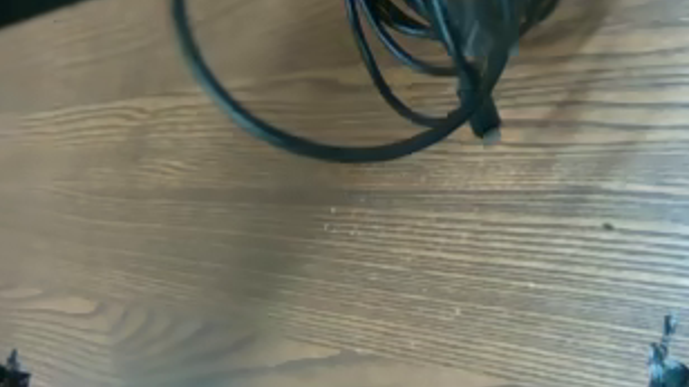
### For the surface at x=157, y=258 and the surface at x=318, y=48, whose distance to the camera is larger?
The surface at x=157, y=258.

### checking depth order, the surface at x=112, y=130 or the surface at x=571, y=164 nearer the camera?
The surface at x=571, y=164.

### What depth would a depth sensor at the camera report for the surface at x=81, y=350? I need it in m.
Around 0.595 m.

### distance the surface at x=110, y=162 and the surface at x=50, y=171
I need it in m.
Around 0.101 m.

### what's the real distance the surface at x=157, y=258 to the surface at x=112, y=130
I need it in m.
Around 0.123 m.

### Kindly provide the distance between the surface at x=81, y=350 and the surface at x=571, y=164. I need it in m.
Around 0.434 m.

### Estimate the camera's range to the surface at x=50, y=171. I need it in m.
Around 0.649 m.

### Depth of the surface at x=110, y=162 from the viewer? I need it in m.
Around 0.583 m.

